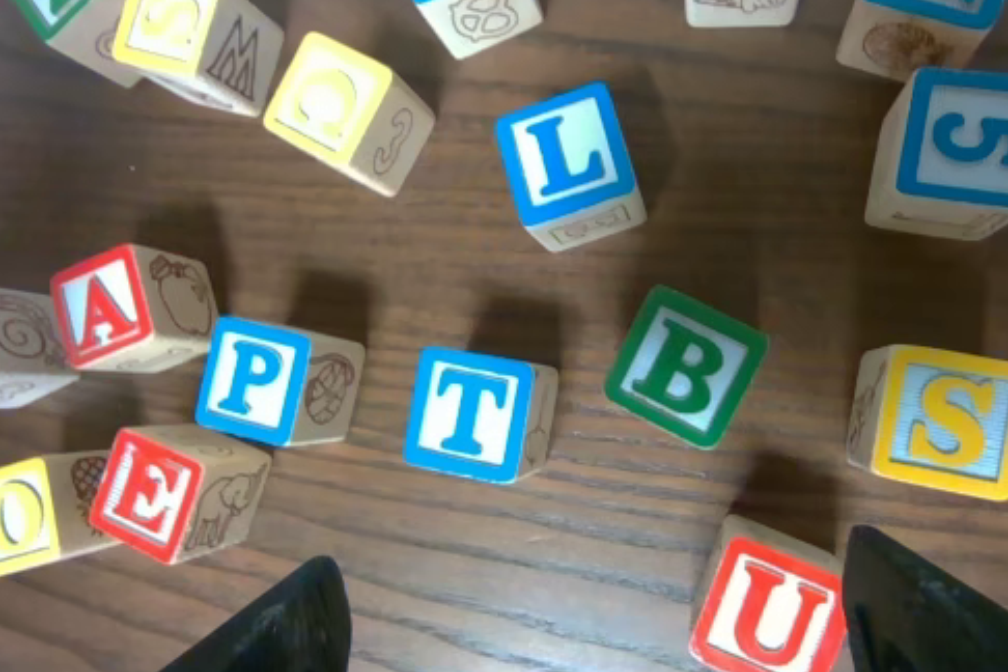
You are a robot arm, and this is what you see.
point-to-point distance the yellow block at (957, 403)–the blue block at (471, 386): 11.1 cm
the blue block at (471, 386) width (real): 3.0 cm
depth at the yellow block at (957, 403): 14.6 cm
